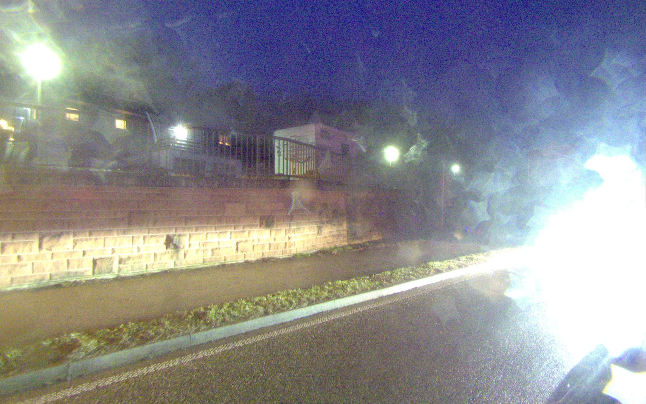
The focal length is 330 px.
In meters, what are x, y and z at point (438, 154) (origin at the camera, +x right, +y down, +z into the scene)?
(13.23, -4.70, 36.94)

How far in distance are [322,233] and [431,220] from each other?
12.6m

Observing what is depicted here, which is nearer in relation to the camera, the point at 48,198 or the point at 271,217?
the point at 48,198

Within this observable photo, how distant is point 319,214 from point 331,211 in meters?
0.74

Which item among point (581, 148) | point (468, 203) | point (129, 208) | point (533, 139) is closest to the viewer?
point (129, 208)

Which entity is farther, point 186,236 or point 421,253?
point 421,253

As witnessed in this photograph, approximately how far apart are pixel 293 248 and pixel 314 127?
686 centimetres

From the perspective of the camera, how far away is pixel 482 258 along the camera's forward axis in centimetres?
783

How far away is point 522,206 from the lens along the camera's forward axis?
2173 inches

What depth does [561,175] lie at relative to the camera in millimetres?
23644

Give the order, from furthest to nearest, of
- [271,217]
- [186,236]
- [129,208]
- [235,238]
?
[271,217]
[235,238]
[186,236]
[129,208]

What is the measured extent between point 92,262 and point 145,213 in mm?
1091

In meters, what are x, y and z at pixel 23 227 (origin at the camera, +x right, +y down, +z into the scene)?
(-4.40, 0.42, 4.97)

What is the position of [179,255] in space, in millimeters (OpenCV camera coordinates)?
(-2647, 1041, 6343)

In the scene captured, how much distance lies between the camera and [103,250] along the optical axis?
560 centimetres

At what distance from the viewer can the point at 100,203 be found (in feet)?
18.4

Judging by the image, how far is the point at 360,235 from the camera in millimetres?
11455

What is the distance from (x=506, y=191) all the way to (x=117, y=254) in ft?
214

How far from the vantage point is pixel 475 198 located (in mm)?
37182

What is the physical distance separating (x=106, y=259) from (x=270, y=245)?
10.5 ft

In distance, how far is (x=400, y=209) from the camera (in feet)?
50.6

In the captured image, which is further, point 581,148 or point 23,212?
point 581,148

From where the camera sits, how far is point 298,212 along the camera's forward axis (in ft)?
27.2
